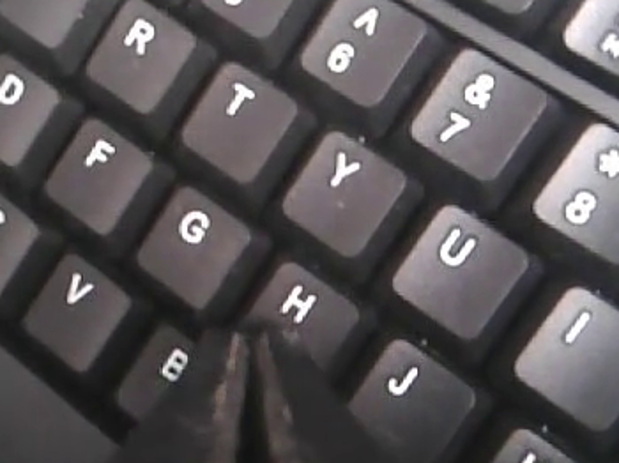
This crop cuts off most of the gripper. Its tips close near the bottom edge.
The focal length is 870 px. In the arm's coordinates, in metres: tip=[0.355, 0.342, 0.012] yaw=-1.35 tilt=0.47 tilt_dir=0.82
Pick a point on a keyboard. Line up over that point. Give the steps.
Keyboard: pixel (53, 91)
Going straight down, the gripper lands at: (261, 430)
Gap right in the picture ≈ -0.035 m
Gap up in the picture ≈ 0.050 m
Picture right, in the arm's axes = (cos(yaw), sin(yaw)) = (cos(-1.35), sin(-1.35)) = (0.219, -0.976)
Picture up, in the arm's axes = (-sin(yaw), cos(yaw)) = (0.976, 0.219)
Move = gap right · picture right + gap up · picture up = -0.035 · (0.219, -0.976) + 0.050 · (0.976, 0.219) = (0.041, 0.045) m
New position = tip + move = (0.355, 0.342) + (0.041, 0.045) = (0.396, 0.387) m
Distance to move = √(0.041² + 0.045²) = 0.061 m
Lined up before moving (within 0.02 m)? 0.061 ≥ 0.02, so no
